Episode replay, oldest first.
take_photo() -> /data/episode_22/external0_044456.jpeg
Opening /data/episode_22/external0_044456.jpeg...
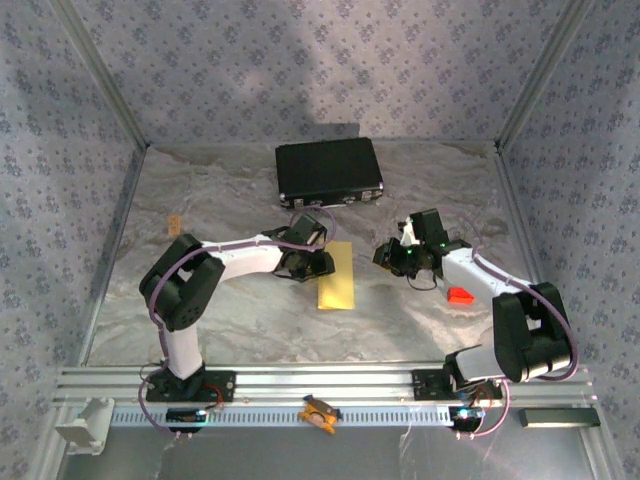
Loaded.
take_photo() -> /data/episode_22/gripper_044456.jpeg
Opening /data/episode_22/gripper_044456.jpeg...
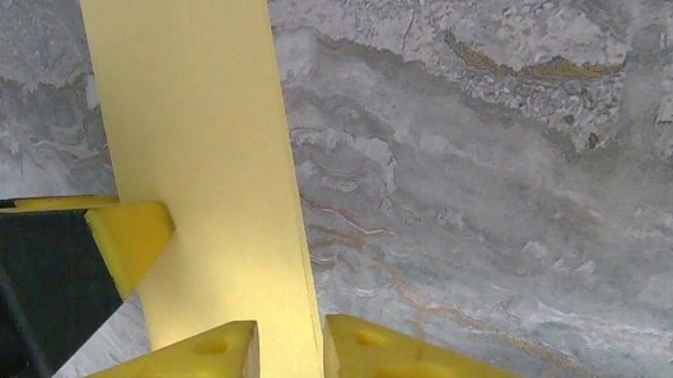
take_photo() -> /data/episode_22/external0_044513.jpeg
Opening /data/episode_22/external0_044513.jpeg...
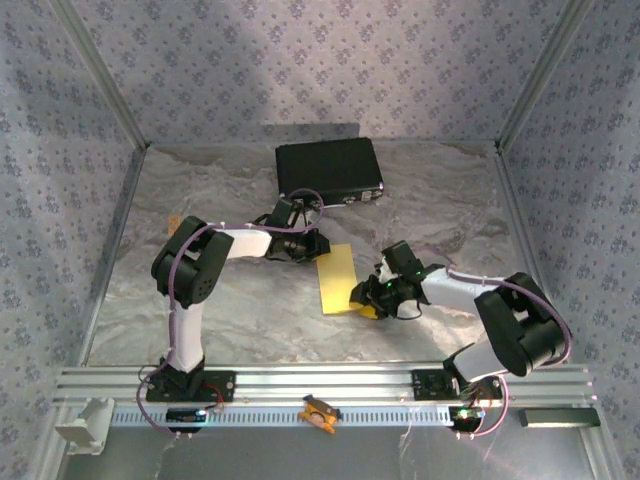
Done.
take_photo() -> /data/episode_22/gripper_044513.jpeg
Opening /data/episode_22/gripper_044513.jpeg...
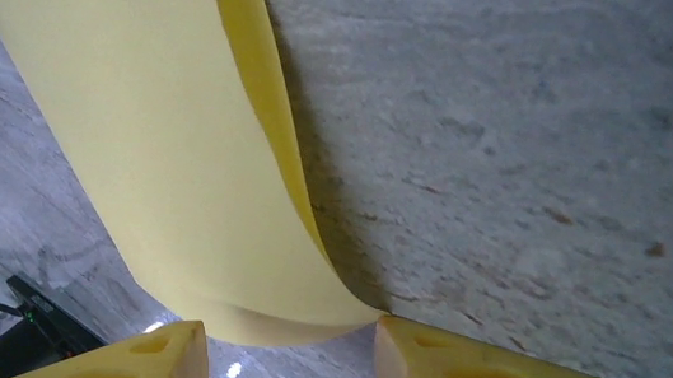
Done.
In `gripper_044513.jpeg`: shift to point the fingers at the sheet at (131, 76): left 3.1 cm, then up 4.5 cm
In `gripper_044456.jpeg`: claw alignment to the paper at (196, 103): left 3.7 cm, then up 0.5 cm
